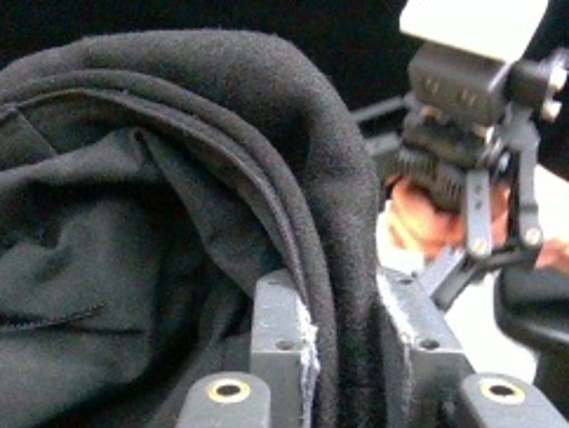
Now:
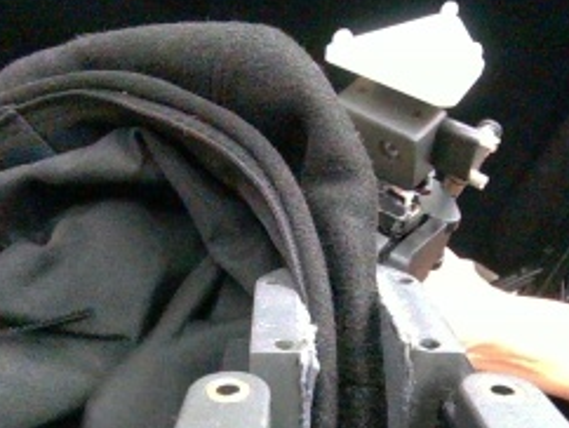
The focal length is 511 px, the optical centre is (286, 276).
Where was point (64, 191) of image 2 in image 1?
moved
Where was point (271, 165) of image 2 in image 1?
moved
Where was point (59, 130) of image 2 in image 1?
moved
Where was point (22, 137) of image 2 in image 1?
moved
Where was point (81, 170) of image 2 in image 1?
moved
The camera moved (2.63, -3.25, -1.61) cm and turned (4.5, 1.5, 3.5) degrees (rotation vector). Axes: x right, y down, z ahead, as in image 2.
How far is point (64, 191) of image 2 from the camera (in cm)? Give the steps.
In image 1: it moved, so can't triangulate
Depth ≈ 13.2 cm
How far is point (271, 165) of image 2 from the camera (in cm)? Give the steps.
In image 1: it moved, so can't triangulate
Depth ≈ 10.2 cm
